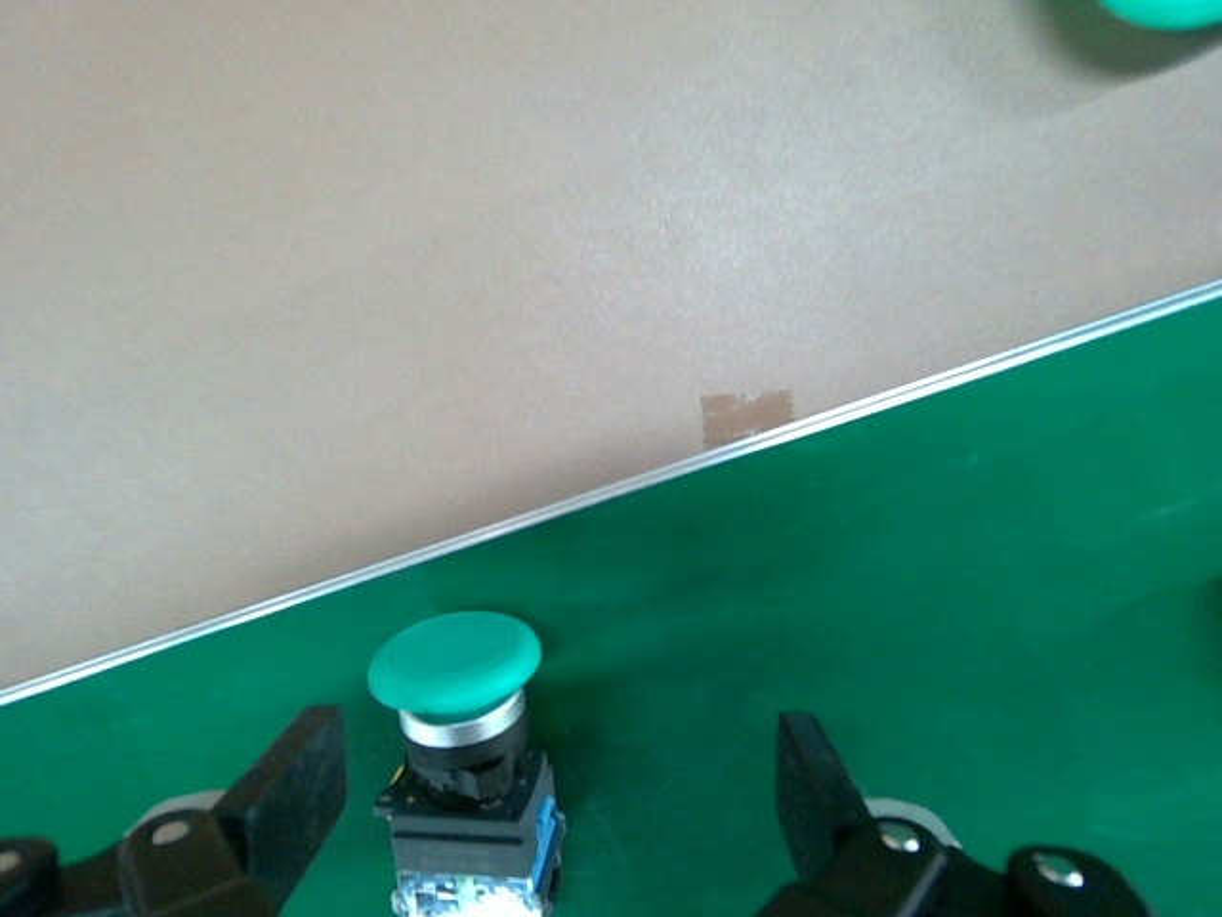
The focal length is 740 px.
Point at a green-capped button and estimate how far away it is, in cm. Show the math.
Location: (451, 667)
Endpoints: (371, 688), (540, 645)
Size in the image = √((540 − 371)² + (688 − 645)²) = 174 px
Actual size ≈ 3.9 cm
Depth = focal length × actual size ÷ size in the image = 740 × 3.9 ÷ 174 = 16.6 cm
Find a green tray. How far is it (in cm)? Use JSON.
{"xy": [965, 564], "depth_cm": 17.0}
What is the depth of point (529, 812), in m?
0.168
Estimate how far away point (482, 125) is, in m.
0.241
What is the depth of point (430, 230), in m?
0.248
